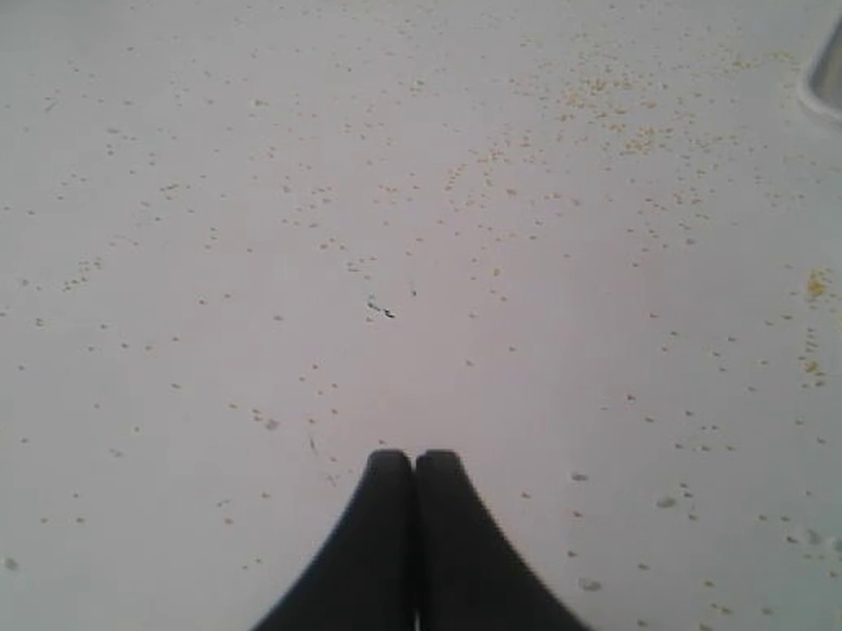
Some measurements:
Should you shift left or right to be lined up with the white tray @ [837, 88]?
right

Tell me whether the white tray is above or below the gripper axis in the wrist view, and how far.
2.4 centimeters up

